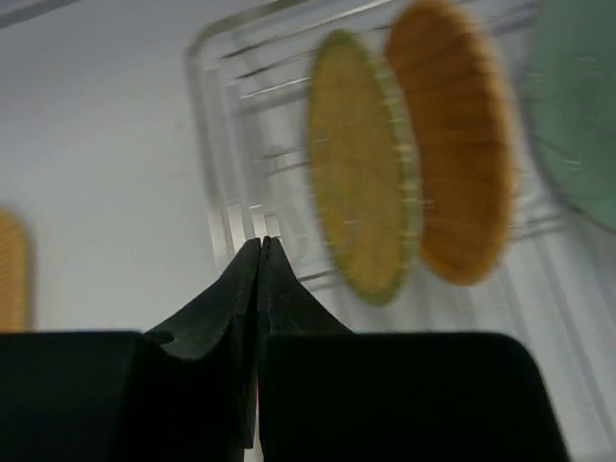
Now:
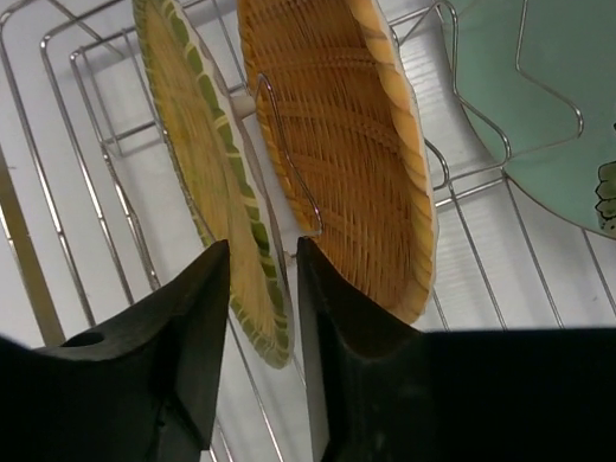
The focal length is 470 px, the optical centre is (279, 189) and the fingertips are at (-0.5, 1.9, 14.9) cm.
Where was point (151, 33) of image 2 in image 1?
[320, 79]
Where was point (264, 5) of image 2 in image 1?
[398, 64]
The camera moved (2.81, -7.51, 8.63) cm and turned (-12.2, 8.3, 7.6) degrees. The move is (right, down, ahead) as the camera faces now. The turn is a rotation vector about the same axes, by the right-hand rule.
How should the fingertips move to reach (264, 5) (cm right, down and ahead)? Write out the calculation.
Match in image 1: (398, 64)
Lens distortion: small
Corrected for the turn = (398, 64) rotated by (12.2, -8.3, -7.6) degrees = (309, -58)
Parallax in y = -58 - 5 = -63 px
Pixels from centre = -58 - 189 = -247 px
Depth = (focal length * move down - pixels from centre * move ahead) / parallax = (470 * (-7.51) - (-247) * 8.63) / (-63) = (-3529.7 - (-2131.61)) / (-63) = -1398.09 / (-63) = 22.2 cm
Right of the camera = (x - centre x) * depth / focal length = (264 - 279) * 22.2 / 470 = -0.7 cm
Down from the camera = (y - centre y) * depth / focal length = (5 - 189) * 22.2 / 470 = -8.7 cm
From the fingertips = (right, down, depth) - fingertips = (-0.7, -8.7, 22.2) - (-0.5, 1.9, 14.9) = (-0.2, -10.6, 7.3) cm
Between the fingers? no
